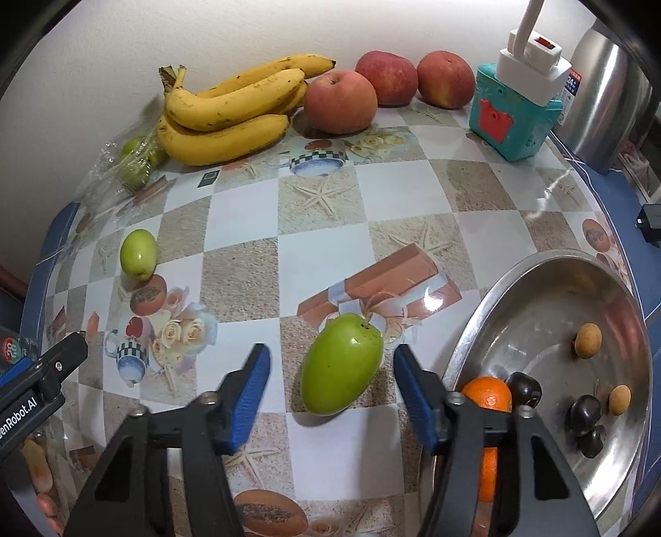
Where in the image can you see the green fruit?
[341, 368]

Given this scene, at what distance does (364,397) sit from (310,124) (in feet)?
0.886

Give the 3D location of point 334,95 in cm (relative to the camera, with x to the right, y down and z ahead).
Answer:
(0.4, -16.9, 18.0)

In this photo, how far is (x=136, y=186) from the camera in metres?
0.247

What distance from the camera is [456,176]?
18.5 cm

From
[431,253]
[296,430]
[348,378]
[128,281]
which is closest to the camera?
[348,378]

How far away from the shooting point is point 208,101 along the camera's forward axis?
7.37 inches

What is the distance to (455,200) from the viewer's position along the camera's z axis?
176 mm

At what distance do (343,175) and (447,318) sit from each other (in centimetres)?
13.9

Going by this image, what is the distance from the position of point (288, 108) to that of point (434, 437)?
302 mm

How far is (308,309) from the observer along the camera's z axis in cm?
16.2

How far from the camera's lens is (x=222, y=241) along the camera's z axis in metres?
0.192

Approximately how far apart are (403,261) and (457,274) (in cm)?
3.9

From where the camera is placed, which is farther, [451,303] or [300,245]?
[300,245]

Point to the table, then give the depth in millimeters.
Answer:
(322, 231), 182 millimeters

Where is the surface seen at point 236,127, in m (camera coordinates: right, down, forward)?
(-0.094, -0.159, 0.208)

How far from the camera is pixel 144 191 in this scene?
25.2cm

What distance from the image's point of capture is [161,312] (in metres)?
0.179

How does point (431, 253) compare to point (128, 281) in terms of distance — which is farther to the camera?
point (128, 281)
